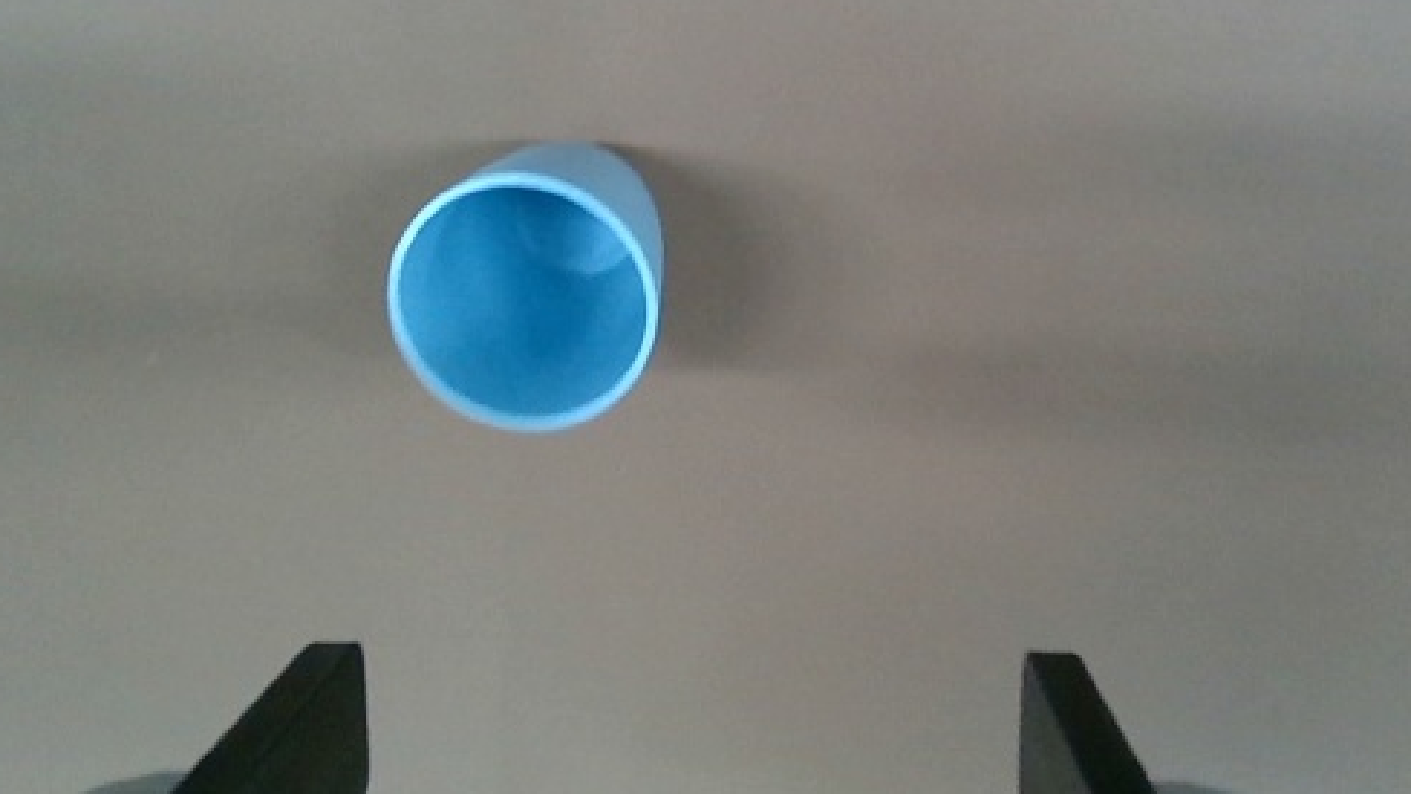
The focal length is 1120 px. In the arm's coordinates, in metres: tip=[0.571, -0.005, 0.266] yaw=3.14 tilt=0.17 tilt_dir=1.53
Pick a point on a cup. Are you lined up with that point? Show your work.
Cup: pixel (523, 278)
Spot straight below the gripper: (746, 221)
Gap right in the picture ≈ -0.082 m
Gap up in the picture ≈ -0.016 m
Picture right, in the arm's axes = (cos(yaw), sin(yaw)) = (cos(3.14), sin(3.14)) = (-1.000, 0.002)
Picture up, in the arm's axes = (-sin(yaw), cos(yaw)) = (-0.002, -1.000)
Move = gap right × picture right + gap up × picture up = -0.082 × (-1.000, 0.002) + (-0.016) × (-0.002, -1.000) = (0.082, 0.016) m
Goal = tip + move = (0.571, -0.005) + (0.082, 0.016) = (0.653, 0.011) m
Distance to move = √(0.082² + 0.016²) = 0.084 m
Lined up (within 0.02 m)? 0.084 ≥ 0.02, so no
